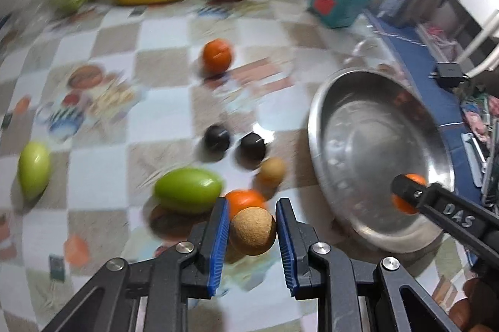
**Question:** Cropping slivers off the image's lower edge, which object is lost sooner, the smaller orange at <217, 55> or the small tan round fruit at <253, 225>?
(1) the small tan round fruit
(2) the smaller orange
**Answer:** 1

**Question:** If this photo were converted to a disparity image with closer points shown lighter, which would be darker, the small tan round fruit at <253, 225> or the smaller orange at <217, 55>?
(1) the small tan round fruit
(2) the smaller orange
**Answer:** 2

**Question:** Pushing a blind up over this picture from the bottom, which disappears first: the green mango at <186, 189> or the smaller orange at <217, 55>?
(1) the smaller orange
(2) the green mango
**Answer:** 2

**Question:** Which half of the photo, left or right, would you crop off to get rid of the teal box at <335, 4>?
(1) right
(2) left
**Answer:** 1

